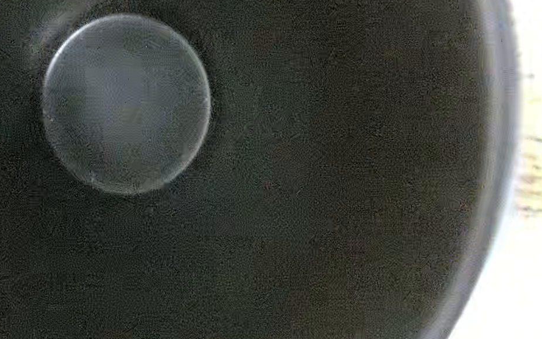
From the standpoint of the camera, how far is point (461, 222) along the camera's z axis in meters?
0.059

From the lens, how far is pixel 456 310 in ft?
0.191

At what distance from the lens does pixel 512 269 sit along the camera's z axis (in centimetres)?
20.5

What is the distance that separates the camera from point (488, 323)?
0.206 metres

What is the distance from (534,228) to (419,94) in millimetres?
165

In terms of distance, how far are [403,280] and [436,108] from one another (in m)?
0.023

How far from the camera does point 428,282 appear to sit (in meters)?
0.061

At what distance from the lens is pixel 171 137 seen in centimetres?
13.6

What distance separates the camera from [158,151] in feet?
0.442

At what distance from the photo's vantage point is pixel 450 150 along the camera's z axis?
0.061 metres

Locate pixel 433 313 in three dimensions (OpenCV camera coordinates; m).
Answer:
(0.019, 0.016, 0.058)

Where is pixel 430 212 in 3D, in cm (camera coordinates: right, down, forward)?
(2.0, 0.5, 6.3)

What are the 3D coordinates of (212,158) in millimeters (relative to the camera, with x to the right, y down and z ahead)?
(-20, -3, 130)

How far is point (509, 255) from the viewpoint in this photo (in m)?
0.203
